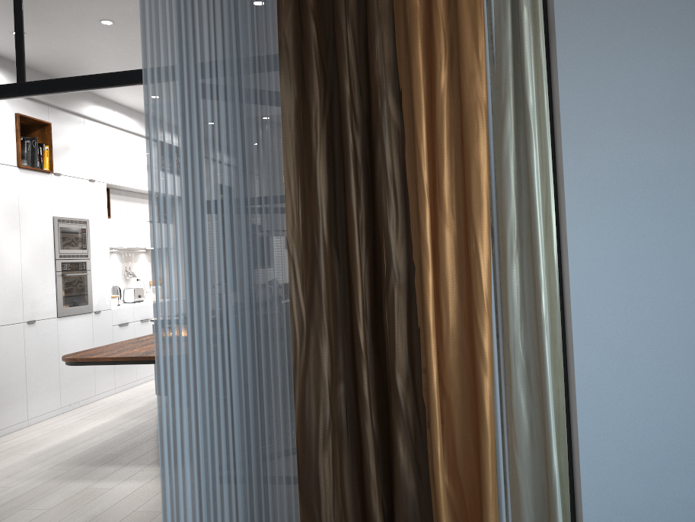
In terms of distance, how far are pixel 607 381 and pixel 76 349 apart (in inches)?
243

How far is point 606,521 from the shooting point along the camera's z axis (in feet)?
6.79

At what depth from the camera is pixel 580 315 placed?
208cm

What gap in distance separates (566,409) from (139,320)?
687 centimetres

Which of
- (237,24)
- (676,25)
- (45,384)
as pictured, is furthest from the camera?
(45,384)

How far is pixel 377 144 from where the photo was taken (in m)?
2.08

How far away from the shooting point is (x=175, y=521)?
7.57 feet

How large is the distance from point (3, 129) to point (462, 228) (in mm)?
5444

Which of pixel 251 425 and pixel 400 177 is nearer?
pixel 400 177

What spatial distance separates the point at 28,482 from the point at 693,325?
428 centimetres

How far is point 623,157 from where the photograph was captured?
2045mm

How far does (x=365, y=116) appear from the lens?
214 cm

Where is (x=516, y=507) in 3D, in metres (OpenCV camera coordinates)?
(0.51, 0.74, 2.05)

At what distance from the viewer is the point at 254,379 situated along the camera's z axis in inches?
89.3

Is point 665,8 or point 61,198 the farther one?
point 61,198

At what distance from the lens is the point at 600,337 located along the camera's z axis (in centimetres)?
207

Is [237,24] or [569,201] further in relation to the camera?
[237,24]

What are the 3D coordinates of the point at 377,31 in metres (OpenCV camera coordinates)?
(0.09, -0.71, 2.09)

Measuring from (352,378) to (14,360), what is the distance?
200 inches

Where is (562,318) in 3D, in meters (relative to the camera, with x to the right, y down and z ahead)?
(0.73, 0.20, 2.29)

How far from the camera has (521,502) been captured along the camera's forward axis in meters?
2.03

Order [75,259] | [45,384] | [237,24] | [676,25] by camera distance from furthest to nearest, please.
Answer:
[75,259], [45,384], [237,24], [676,25]

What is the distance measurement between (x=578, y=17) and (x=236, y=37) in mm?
1111
